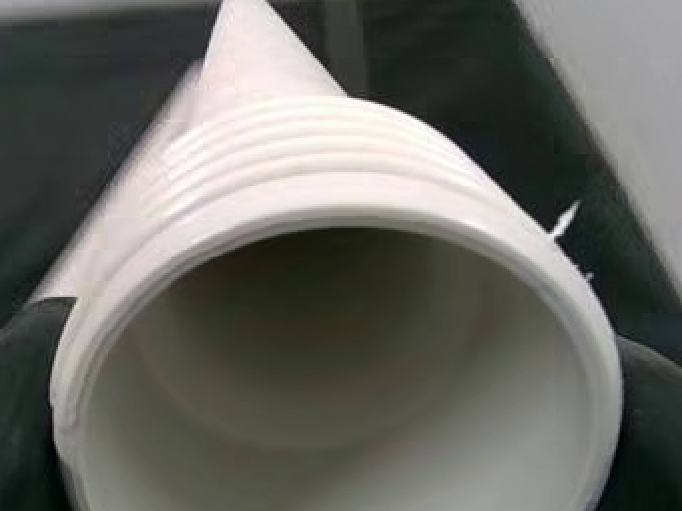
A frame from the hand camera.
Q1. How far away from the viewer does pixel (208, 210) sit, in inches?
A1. The camera is separated from pixel (208, 210) by 2.4 in.

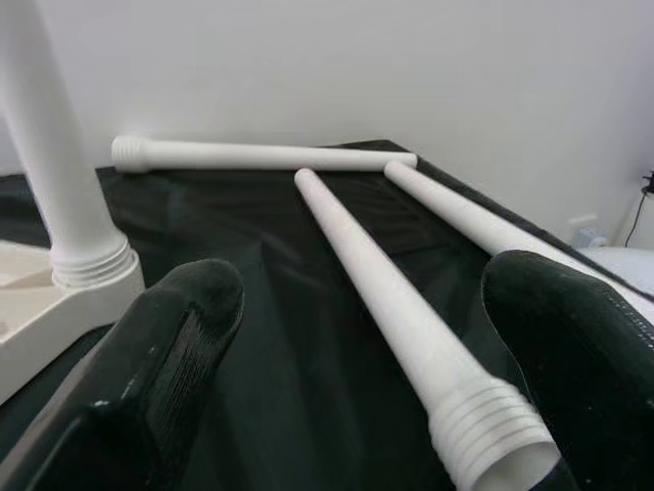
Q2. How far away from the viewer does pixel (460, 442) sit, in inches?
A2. The camera is separated from pixel (460, 442) by 7.4 in.

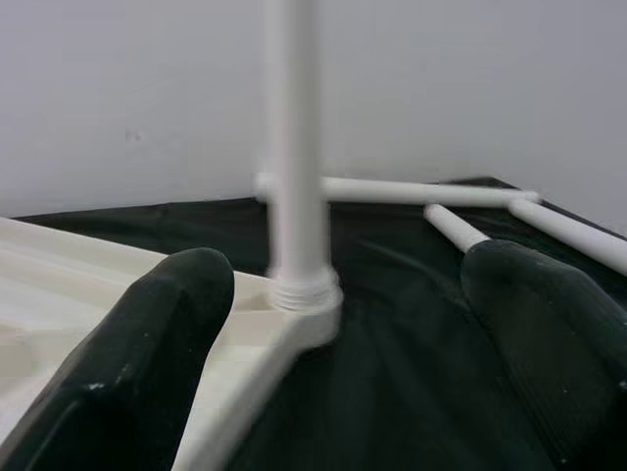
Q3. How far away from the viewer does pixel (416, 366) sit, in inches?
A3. The camera is separated from pixel (416, 366) by 11.6 in.

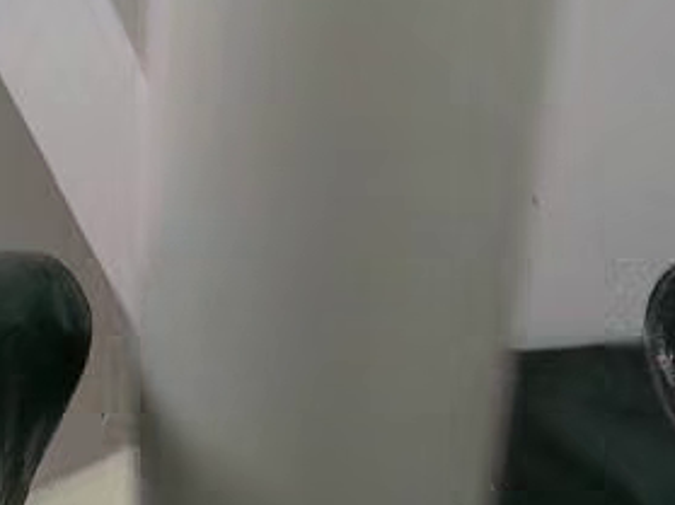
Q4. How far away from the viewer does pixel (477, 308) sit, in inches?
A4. The camera is separated from pixel (477, 308) by 3.4 in.

